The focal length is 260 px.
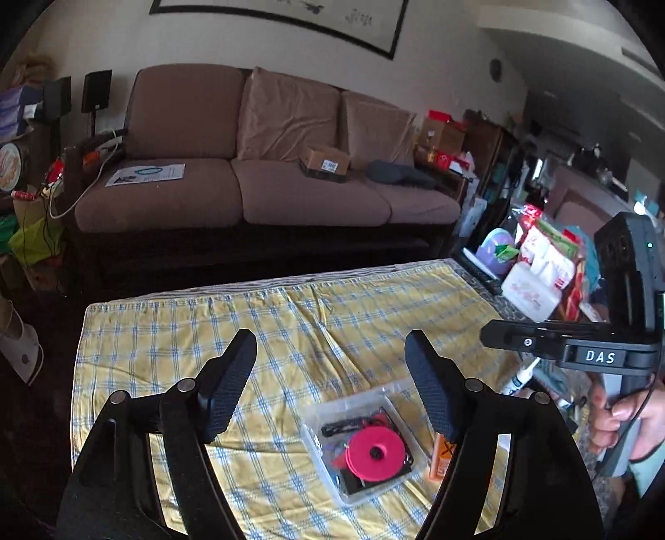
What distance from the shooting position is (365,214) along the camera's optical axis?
1.018 m

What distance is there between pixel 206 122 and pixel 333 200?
778 millimetres

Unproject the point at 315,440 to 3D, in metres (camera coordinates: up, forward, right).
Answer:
(-0.163, 0.205, -0.015)

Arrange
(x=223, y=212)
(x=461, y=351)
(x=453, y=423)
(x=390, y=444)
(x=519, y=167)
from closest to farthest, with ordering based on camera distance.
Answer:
(x=453, y=423)
(x=390, y=444)
(x=461, y=351)
(x=223, y=212)
(x=519, y=167)

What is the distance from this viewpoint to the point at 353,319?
1.267ft

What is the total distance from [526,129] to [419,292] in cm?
339.6

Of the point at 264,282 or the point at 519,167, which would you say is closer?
the point at 264,282

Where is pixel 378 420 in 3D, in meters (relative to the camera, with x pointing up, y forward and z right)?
(-0.157, 0.230, 0.049)

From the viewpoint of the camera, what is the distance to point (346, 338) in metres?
0.352

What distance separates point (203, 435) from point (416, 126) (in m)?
2.312

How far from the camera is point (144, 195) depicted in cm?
61.7

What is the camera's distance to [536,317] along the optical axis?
49.0 centimetres

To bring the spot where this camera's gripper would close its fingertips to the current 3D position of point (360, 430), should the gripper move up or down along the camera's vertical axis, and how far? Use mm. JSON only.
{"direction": "down", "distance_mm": 119}

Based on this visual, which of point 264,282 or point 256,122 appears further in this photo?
point 256,122

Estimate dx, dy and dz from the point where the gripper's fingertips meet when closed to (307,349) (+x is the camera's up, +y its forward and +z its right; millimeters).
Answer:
(-66, 179, -28)

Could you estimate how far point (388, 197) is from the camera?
1.115m

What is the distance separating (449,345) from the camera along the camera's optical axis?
38.3cm

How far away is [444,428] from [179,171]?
1010 millimetres

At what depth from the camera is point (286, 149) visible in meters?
1.160

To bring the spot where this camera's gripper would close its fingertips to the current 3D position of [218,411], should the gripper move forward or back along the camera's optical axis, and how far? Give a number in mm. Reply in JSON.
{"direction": "back", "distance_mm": 58}

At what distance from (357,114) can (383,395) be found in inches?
58.67

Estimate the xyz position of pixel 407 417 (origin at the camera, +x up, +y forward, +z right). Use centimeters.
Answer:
(-17.9, 26.2, 9.2)

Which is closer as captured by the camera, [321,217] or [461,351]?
[461,351]

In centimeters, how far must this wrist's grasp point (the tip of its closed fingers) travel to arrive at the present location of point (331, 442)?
15.0

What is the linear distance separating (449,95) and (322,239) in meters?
2.046

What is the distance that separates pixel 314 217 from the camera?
92.1 cm

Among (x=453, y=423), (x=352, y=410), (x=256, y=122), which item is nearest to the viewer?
(x=453, y=423)
